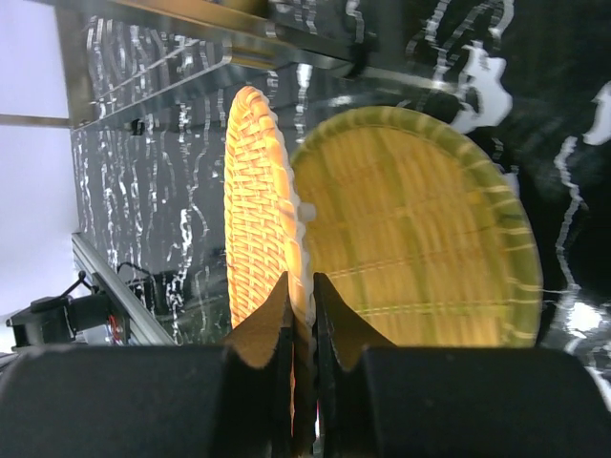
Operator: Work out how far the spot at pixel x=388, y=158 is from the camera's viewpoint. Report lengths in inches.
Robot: Roughly 7.9 inches.
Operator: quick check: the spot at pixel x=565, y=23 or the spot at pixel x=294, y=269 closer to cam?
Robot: the spot at pixel x=294, y=269
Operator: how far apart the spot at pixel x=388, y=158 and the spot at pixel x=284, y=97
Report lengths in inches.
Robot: Around 4.6 inches.
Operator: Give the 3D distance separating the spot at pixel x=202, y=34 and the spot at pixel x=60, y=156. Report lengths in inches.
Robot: Just about 34.4 inches.
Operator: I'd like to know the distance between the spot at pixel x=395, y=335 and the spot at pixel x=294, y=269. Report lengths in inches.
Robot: Straight line: 5.1 inches.
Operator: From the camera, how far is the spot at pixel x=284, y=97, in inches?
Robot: Roughly 10.9 inches from the viewpoint.
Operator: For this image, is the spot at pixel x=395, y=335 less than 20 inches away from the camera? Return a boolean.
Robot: true
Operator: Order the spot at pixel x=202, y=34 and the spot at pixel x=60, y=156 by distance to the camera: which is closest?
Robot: The spot at pixel x=202, y=34 is closer to the camera.
